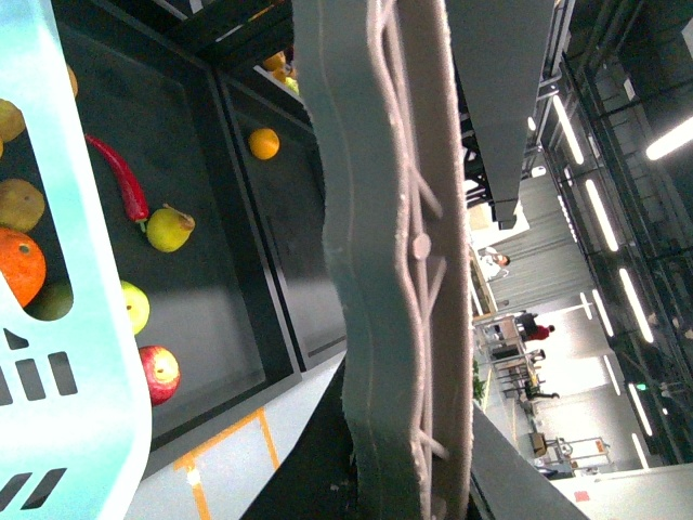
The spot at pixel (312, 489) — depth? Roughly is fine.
approx. 60 mm
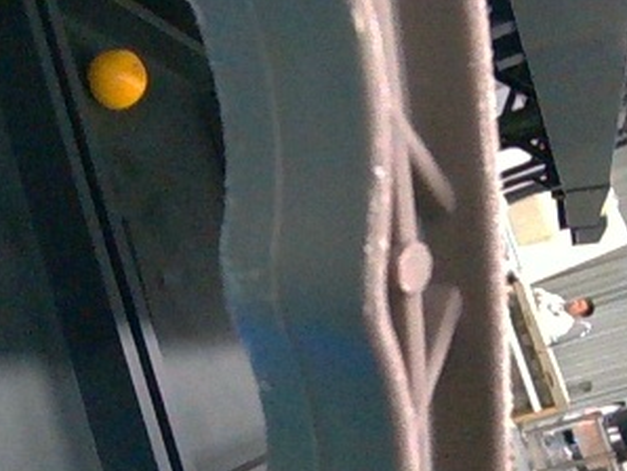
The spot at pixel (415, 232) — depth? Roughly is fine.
approx. 67 mm
